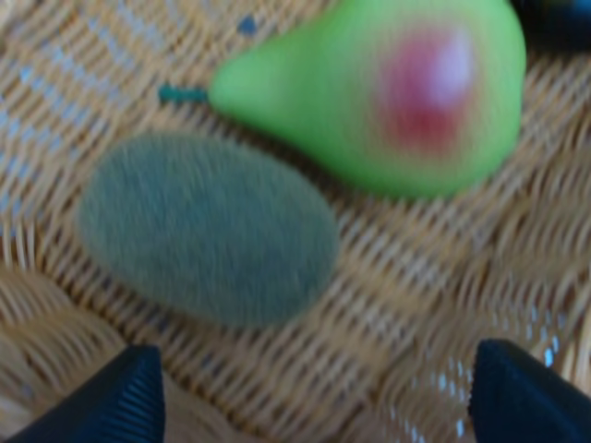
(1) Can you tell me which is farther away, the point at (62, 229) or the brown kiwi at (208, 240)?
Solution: The point at (62, 229), I'd say.
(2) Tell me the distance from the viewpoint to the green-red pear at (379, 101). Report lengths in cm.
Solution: About 15.1cm from the camera.
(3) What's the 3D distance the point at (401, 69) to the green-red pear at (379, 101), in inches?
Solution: Best guess: 0.4in.
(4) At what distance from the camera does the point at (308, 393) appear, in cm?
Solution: 18.2cm or so.
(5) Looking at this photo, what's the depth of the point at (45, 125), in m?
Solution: Its depth is about 0.190m.
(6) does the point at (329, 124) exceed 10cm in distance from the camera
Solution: Yes
